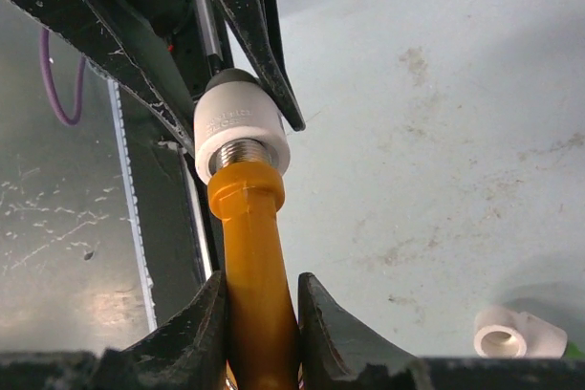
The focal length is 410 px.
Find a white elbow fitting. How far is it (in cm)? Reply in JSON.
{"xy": [515, 335], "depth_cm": 28.5}
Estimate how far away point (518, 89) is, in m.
0.341
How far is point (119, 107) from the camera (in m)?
0.446
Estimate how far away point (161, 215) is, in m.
0.423
